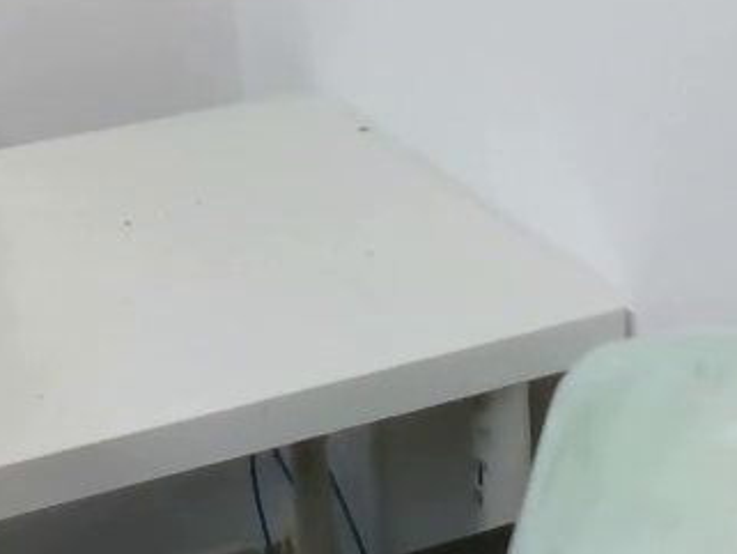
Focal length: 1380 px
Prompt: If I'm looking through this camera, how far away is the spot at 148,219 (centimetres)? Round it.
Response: 95 centimetres

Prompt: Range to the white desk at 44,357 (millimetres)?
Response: 794 millimetres

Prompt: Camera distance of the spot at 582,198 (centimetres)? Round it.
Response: 75 centimetres

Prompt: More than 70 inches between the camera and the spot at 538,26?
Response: no

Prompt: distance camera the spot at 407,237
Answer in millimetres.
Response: 886 millimetres

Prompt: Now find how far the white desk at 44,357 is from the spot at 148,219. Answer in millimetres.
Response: 182 millimetres

